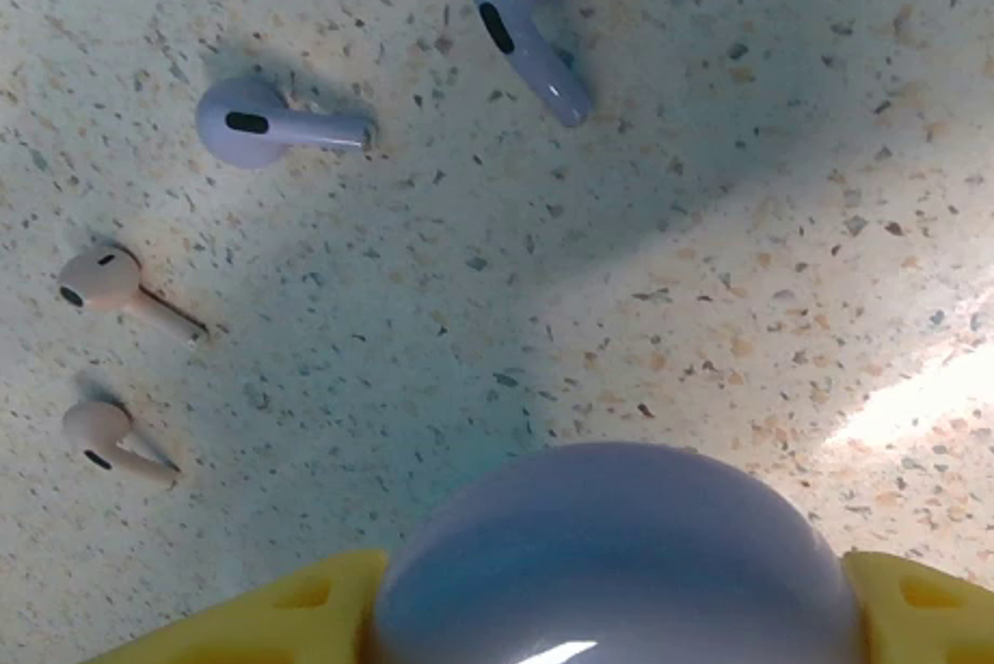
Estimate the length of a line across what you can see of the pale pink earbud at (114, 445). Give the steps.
Actual span: about 2.6 cm
Edges: (76, 407), (146, 477)
Apparent span = sqrt((146 - 76)^2 + (477 - 407)^2) = 99 px
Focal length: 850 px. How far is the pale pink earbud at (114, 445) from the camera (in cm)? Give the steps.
Depth = focal length * actual span / apparent span = 850 * 2.6 / 99 = 22.3 cm
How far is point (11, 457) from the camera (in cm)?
26.5
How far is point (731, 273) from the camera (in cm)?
14.0
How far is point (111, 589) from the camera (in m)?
0.289
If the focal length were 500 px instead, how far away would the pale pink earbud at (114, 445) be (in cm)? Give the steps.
Depth = focal length * actual span / apparent span = 500 * 2.6 / 99 = 13.1 cm
